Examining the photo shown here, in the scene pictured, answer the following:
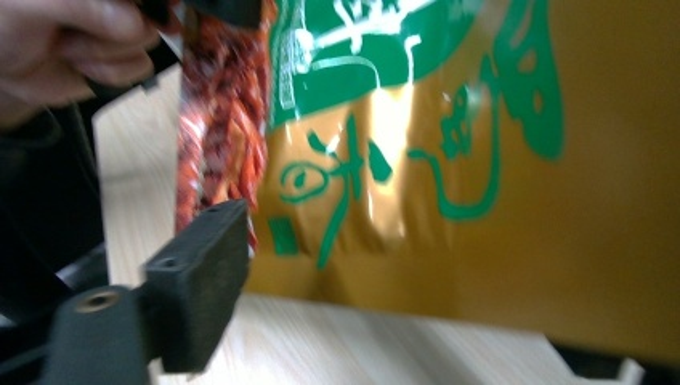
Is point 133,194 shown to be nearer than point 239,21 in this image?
No

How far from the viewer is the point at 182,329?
0.193 feet

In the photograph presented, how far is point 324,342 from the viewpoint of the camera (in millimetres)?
161

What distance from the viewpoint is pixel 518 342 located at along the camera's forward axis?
0.134 m

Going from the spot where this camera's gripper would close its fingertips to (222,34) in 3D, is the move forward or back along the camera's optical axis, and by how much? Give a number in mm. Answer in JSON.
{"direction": "forward", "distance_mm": 46}

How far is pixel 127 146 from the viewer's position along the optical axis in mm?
372

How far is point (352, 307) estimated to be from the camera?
16.9cm

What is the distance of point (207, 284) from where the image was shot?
2.54 inches

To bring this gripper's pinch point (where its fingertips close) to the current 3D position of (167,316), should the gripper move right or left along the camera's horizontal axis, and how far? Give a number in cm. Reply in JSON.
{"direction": "left", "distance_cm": 3.8}

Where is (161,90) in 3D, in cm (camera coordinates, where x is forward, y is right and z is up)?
(44.8, -23.0, 13.3)

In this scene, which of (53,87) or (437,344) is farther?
(53,87)

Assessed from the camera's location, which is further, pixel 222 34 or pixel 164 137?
pixel 164 137

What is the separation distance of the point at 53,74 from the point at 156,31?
6.6cm

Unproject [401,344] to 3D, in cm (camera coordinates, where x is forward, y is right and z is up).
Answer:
(14.9, 2.7, -6.4)

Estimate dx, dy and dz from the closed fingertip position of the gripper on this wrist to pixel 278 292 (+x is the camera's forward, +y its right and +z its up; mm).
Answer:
(75, -42, -45)

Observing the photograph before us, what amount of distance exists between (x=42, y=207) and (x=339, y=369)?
1.090 meters

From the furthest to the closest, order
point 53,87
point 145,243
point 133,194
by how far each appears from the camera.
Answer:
point 133,194, point 145,243, point 53,87

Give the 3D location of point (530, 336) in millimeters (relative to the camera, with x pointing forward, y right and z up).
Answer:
(134, 74, -55)

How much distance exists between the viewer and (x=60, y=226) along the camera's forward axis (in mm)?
959

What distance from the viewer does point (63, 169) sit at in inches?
35.19

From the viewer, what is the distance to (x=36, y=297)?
0.405 m

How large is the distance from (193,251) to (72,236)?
1189 millimetres

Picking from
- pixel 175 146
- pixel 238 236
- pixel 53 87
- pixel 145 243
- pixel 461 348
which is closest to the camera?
pixel 238 236

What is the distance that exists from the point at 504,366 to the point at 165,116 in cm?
39.6

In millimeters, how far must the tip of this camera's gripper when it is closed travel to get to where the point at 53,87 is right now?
186

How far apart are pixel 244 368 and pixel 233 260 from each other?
0.379 ft

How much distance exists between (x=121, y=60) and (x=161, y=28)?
31mm
